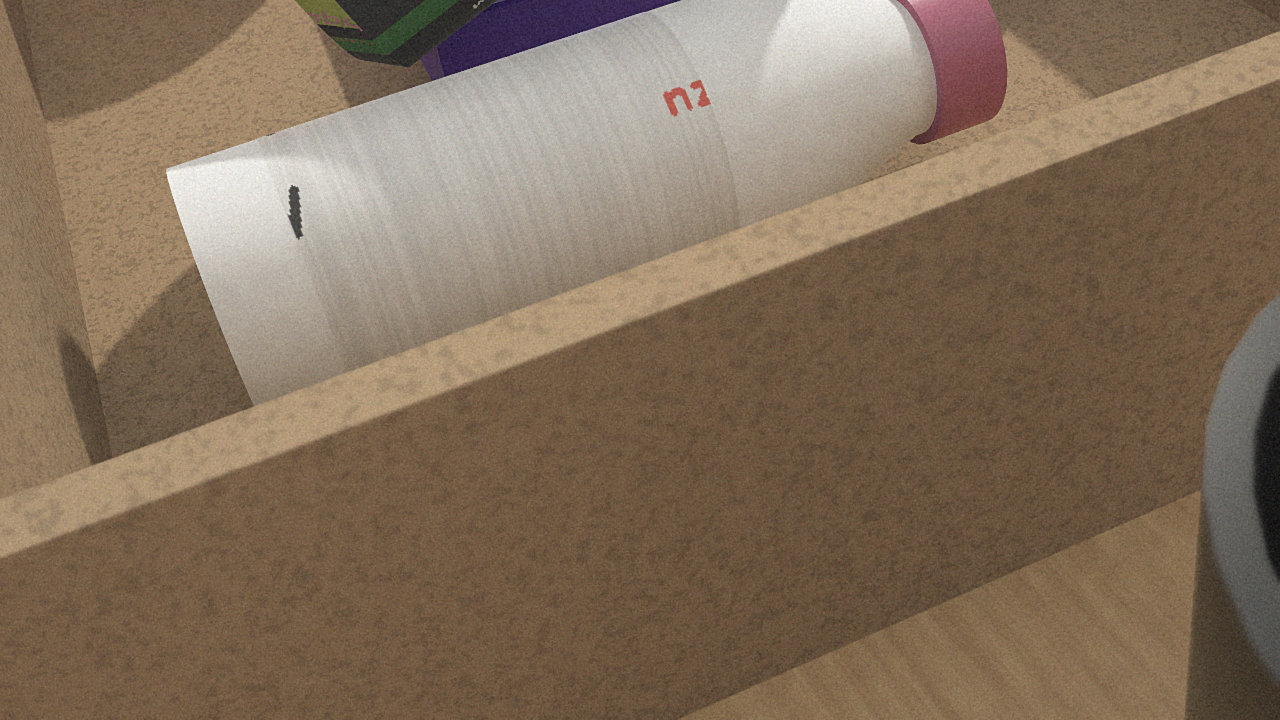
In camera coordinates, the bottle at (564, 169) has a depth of 224 mm.
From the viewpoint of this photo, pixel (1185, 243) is 177 mm away.
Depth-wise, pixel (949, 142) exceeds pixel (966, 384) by 103 mm.
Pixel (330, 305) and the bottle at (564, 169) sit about 42 mm from each other.
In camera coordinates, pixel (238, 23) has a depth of 347 mm.
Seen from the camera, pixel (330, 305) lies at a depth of 218 mm.
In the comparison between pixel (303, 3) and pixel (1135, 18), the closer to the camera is pixel (303, 3).
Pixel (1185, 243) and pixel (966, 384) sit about 32 mm from each other.
